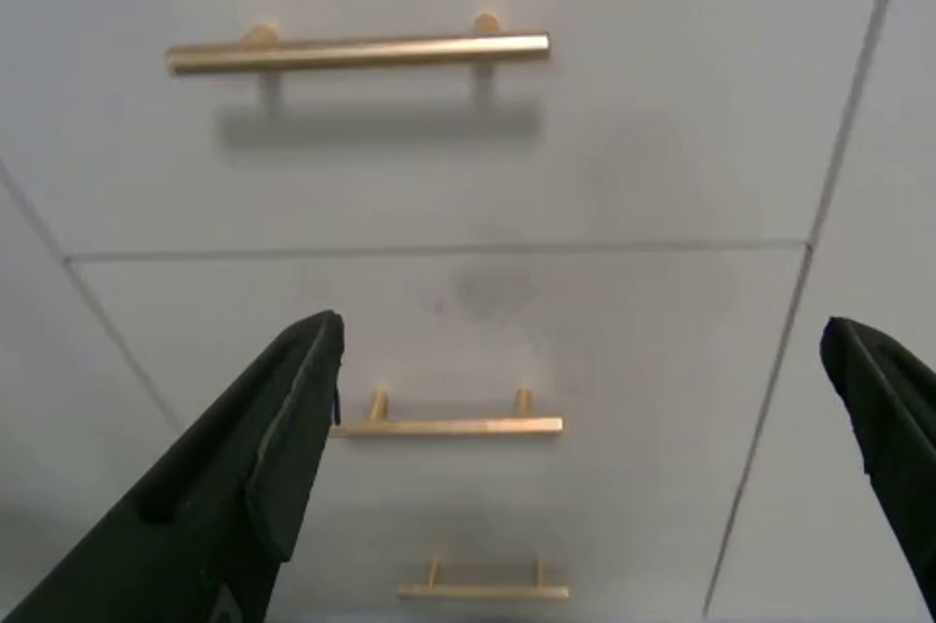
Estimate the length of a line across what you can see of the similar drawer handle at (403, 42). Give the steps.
Physical span ≈ 14.9 cm
Edge pixels: (167, 52), (547, 36)
Span in the image = √((547 − 167)² + (52 − 36)²) = 380 px
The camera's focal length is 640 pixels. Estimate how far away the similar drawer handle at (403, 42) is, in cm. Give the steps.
Distance = focal length × physical span / span in the image = 640 × 14.9 / 380 = 25.1 cm
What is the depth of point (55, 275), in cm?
35.4
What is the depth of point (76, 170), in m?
0.310
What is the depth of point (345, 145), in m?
0.308
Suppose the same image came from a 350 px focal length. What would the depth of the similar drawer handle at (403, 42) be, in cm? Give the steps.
Distance = focal length × physical span / span in the image = 350 × 14.9 / 380 = 13.7 cm
